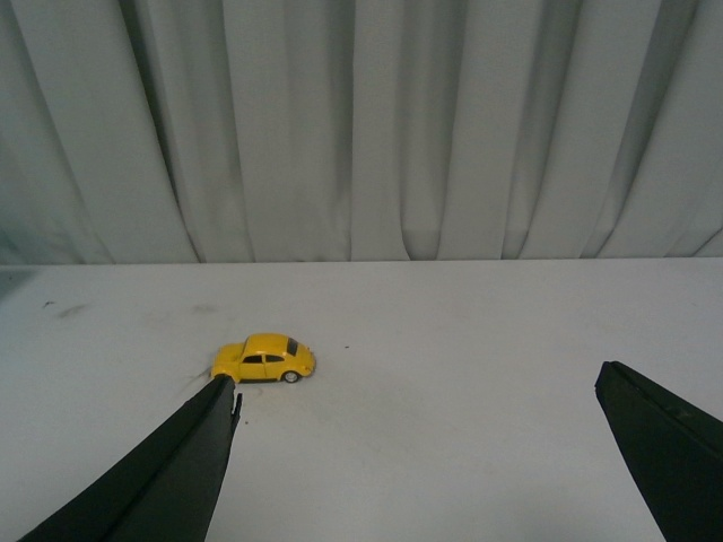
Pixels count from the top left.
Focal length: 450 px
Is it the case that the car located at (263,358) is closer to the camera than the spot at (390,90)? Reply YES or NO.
YES
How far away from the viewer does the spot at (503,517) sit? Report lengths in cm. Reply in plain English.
The distance between the lens and the spot at (503,517) is 33.2 cm.
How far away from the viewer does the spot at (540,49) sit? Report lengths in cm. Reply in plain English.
The spot at (540,49) lies at roughly 48.9 cm from the camera.
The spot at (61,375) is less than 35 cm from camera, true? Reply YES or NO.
NO
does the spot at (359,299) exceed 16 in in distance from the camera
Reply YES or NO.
YES
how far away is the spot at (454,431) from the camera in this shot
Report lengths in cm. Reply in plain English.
In this image, the depth of the spot at (454,431) is roughly 40.1 cm.
